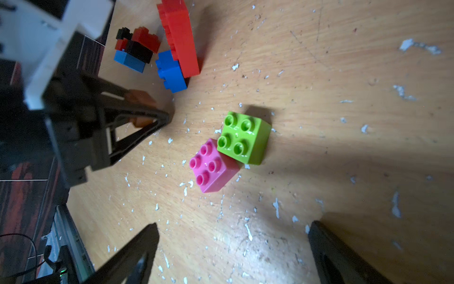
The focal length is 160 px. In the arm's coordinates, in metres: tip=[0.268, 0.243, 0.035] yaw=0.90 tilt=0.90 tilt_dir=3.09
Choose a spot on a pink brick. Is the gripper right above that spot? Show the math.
Pink brick: pixel (215, 168)
Where the gripper would land: (254, 221)
Offset right in the picture ≈ -0.020 m
Offset up in the picture ≈ 0.036 m
Picture right, in the arm's axes = (cos(yaw), sin(yaw)) = (cos(0.90), sin(0.90)) = (0.622, 0.783)
Picture up, in the arm's axes = (-sin(yaw), cos(yaw)) = (-0.783, 0.622)
Move = offset right × picture right + offset up × picture up = -0.020 × (0.622, 0.783) + 0.036 × (-0.783, 0.622) = (-0.041, 0.007) m
Goal = tip + move = (0.268, 0.243) + (-0.041, 0.007) = (0.227, 0.250) m
Distance to move = √((-0.041)² + 0.007²) = 0.042 m
Lined up (within 0.02 m)? 0.042 ≥ 0.02, so no
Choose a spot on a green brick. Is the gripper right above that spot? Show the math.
Green brick: pixel (243, 139)
Where the gripper would land: (254, 221)
Offset right in the picture ≈ 0.003 m
Offset up in the picture ≈ 0.055 m
Picture right, in the arm's axes = (cos(yaw), sin(yaw)) = (cos(0.90), sin(0.90)) = (0.622, 0.783)
Picture up, in the arm's axes = (-sin(yaw), cos(yaw)) = (-0.783, 0.622)
Move = offset right × picture right + offset up × picture up = 0.003 × (0.622, 0.783) + 0.055 × (-0.783, 0.622) = (-0.041, 0.037) m
Goal = tip + move = (0.268, 0.243) + (-0.041, 0.037) = (0.227, 0.280) m
Distance to move = √((-0.041)² + 0.037²) = 0.055 m
Lined up (within 0.02 m)? 0.055 ≥ 0.02, so no
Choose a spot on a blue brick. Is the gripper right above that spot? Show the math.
Blue brick: pixel (169, 70)
Where the gripper would land: (254, 221)
Offset right in the picture ≈ -0.081 m
Offset up in the picture ≈ 0.136 m
Picture right, in the arm's axes = (cos(yaw), sin(yaw)) = (cos(0.90), sin(0.90)) = (0.622, 0.783)
Picture up, in the arm's axes = (-sin(yaw), cos(yaw)) = (-0.783, 0.622)
Move = offset right × picture right + offset up × picture up = -0.081 × (0.622, 0.783) + 0.136 × (-0.783, 0.622) = (-0.157, 0.021) m
Goal = tip + move = (0.268, 0.243) + (-0.157, 0.021) = (0.111, 0.264) m
Distance to move = √((-0.157)² + 0.021²) = 0.158 m
Lined up (within 0.02 m)? 0.158 ≥ 0.02, so no
